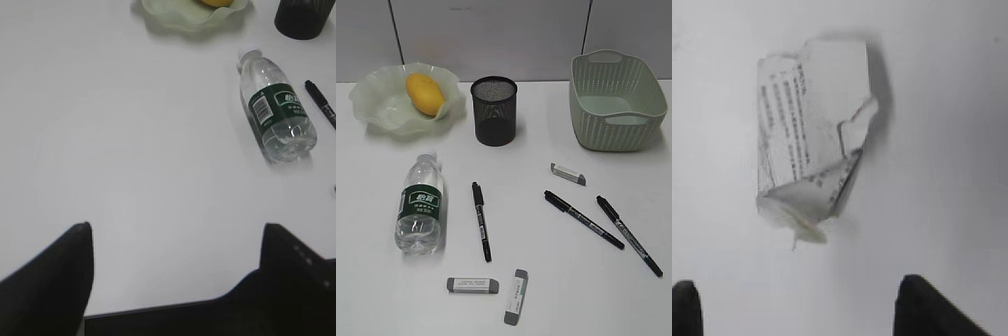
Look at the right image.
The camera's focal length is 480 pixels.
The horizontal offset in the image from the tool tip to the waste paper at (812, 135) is 0.7 cm right.
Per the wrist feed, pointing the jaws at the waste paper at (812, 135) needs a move up.
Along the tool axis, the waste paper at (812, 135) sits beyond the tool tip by 8.3 cm.
